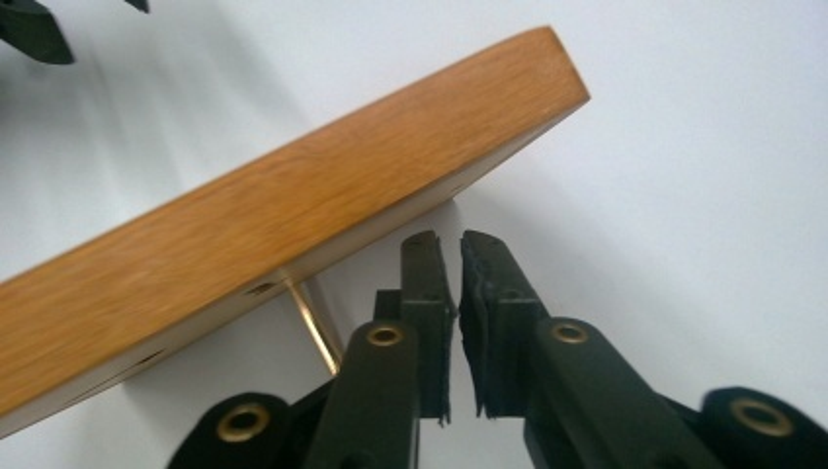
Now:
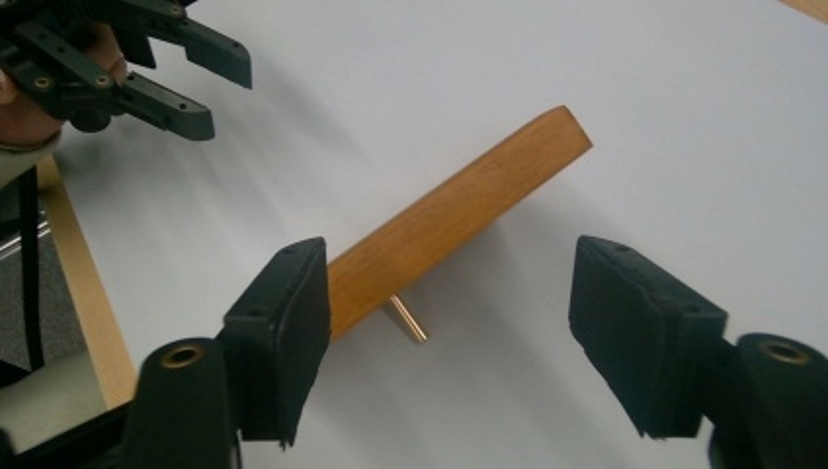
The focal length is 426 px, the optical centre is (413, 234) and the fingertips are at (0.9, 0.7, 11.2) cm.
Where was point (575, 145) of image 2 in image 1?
[560, 91]
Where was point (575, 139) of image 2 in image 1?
[561, 81]
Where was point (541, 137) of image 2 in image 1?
[504, 69]
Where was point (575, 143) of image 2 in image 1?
[560, 88]
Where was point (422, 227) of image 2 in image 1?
[267, 190]
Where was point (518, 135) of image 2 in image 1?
[465, 62]
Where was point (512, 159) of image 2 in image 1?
[449, 97]
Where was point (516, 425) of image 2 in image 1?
out of view
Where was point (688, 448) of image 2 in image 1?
out of view
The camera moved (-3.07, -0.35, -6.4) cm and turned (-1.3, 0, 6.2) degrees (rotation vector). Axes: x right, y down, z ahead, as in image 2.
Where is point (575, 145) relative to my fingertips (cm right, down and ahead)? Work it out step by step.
In image 1: (560, 91)
Lens distortion: small
Corrected for the turn = (560, 91) rotated by (1.3, 0, -6.2) degrees = (544, 65)
Parallax in y = 65 - 145 = -80 px
Pixels from centre = 65 - 234 = -169 px
Depth = (focal length * move down - pixels from centre * move ahead) / parallax = (426 * (-0.35) - (-169) * (-6.4)) / (-80) = (-149.1 - 1081.6) / (-80) = -1230.7 / (-80) = 15.4 cm
Right of the camera = (x - centre x) * depth / focal length = (575 - 413) * 15.4 / 426 = 5.9 cm
Down from the camera = (y - centre y) * depth / focal length = (145 - 234) * 15.4 / 426 = -3.2 cm
Offset = (right, down, depth) - fingertips = (5.9, -3.2, 15.4) - (0.9, 0.7, 11.2) = (5.0, -3.9, 4.2) cm
Between the fingers? no
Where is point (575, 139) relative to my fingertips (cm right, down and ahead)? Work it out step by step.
In image 1: (561, 81)
Lens distortion: small
Corrected for the turn = (561, 81) rotated by (1.3, 0, -6.2) degrees = (544, 55)
Parallax in y = 55 - 139 = -84 px
Pixels from centre = 55 - 234 = -179 px
Depth = (focal length * move down - pixels from centre * move ahead) / parallax = (426 * (-0.35) - (-179) * (-6.4)) / (-84) = (-149.1 - 1145.6) / (-84) = -1294.7 / (-84) = 15.4 cm
Right of the camera = (x - centre x) * depth / focal length = (575 - 413) * 15.4 / 426 = 5.9 cm
Down from the camera = (y - centre y) * depth / focal length = (139 - 234) * 15.4 / 426 = -3.4 cm
Offset = (right, down, depth) - fingertips = (5.9, -3.4, 15.4) - (0.9, 0.7, 11.2) = (5.0, -4.1, 4.2) cm
Between the fingers? no
